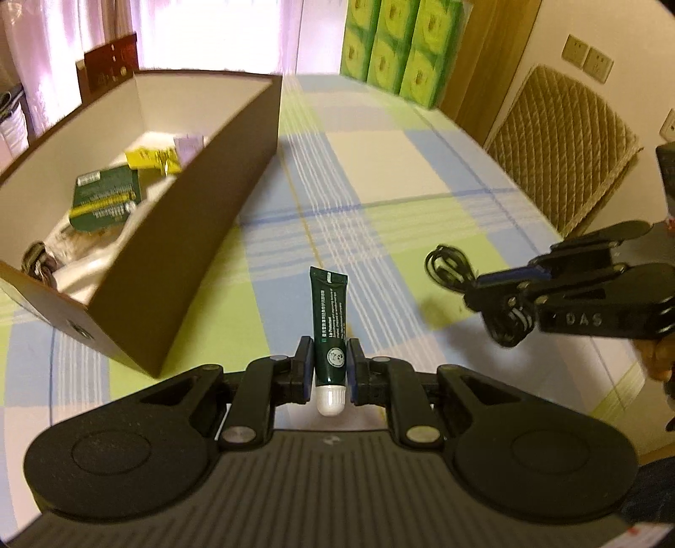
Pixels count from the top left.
Measure the straight-line distance from the spot at (533, 230) to the spot at (408, 159). (Unit: m)
0.225m
The spot at (328, 302) is it farther from camera than the spot at (562, 167)? Yes or no?
no
From the camera, how far is the spot at (408, 159)? (Unit: m)
0.457m
Is the spot at (533, 230) at a shallower depth than the spot at (90, 111)? Yes or no?
no
Tell me the distance between the camera and the spot at (377, 119). (Unit: m)
0.527m
Could you estimate how far the spot at (209, 72) is from the camera? (Unit: m)
0.335m
Measure the spot at (209, 72) to the spot at (562, 167), straight line. (Unit: m)
0.887m
